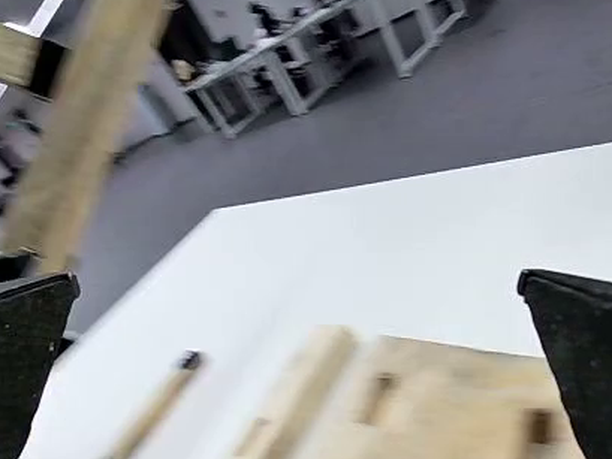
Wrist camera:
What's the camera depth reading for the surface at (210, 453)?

34.1 cm

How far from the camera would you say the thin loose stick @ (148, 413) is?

40.4 cm

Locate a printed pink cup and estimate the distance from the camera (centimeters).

I'd need a view that shows the printed pink cup, and this one doesn't.

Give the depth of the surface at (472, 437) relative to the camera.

21.9 cm

